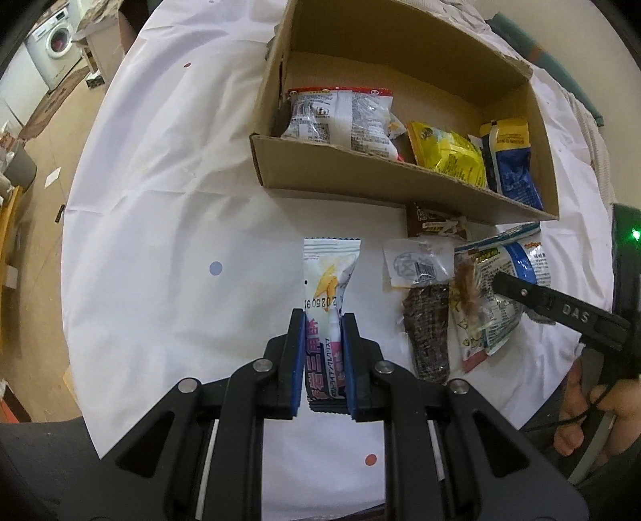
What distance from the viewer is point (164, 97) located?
0.661 feet

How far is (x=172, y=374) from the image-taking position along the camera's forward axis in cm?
14.2

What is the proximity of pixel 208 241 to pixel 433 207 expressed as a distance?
7.54 inches

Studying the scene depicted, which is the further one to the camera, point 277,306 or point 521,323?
point 521,323

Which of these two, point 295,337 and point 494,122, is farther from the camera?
point 494,122

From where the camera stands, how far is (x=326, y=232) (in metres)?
0.196

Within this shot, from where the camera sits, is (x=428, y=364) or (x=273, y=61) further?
(x=428, y=364)

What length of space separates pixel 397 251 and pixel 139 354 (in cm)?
22.7

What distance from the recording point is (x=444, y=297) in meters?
0.191

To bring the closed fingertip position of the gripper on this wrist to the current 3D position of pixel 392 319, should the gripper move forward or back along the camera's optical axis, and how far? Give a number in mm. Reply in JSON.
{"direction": "forward", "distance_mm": 56}

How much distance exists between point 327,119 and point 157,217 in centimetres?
15.3

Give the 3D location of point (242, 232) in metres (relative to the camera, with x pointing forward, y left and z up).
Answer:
(0.182, 0.061, 0.019)

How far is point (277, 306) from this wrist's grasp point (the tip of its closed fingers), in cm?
5.3

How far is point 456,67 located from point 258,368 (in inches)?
13.21

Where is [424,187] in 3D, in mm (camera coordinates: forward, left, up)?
(154, -70, 48)

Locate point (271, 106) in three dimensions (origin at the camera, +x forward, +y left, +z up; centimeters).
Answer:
(14.3, 3.5, 10.2)

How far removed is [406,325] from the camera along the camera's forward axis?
185 millimetres

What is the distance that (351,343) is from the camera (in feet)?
0.305

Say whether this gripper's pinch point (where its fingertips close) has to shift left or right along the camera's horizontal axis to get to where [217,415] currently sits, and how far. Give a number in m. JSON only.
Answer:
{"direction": "left", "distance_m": 0.034}

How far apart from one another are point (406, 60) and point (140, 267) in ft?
1.113

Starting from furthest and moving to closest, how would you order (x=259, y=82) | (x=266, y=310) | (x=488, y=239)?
(x=259, y=82), (x=488, y=239), (x=266, y=310)

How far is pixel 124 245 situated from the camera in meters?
0.157

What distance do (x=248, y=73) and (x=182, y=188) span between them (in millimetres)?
177

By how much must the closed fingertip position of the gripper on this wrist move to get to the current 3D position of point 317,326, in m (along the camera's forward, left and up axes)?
(-0.024, 0.002, 0.004)

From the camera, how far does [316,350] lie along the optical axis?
0.341 feet

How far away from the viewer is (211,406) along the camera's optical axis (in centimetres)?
6.3

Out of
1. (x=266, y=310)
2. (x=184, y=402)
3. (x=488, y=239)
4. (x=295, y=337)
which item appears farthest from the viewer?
(x=488, y=239)
